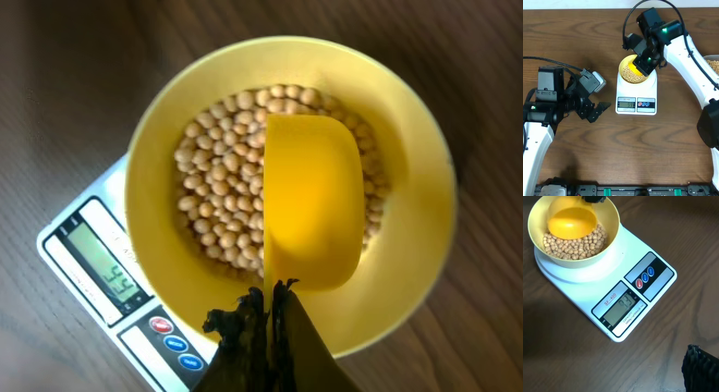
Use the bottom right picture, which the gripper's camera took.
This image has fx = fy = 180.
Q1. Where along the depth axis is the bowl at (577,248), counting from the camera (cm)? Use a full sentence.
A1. Looking through the camera, the bowl at (577,248) is about 26 centimetres away.

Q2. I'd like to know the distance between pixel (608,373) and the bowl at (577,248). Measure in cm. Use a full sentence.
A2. In the real scene, pixel (608,373) and the bowl at (577,248) are separated by 18 centimetres, point to point.

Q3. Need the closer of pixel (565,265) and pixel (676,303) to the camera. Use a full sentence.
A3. Depth-wise, of pixel (565,265) and pixel (676,303), the nearer is pixel (565,265).

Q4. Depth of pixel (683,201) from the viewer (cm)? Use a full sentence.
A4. Pixel (683,201) sits 39 centimetres from the camera.

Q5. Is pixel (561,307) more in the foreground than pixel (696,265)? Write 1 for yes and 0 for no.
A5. 1

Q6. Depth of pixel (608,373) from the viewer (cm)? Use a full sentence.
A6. Judging by eye, pixel (608,373) is 25 centimetres from the camera.

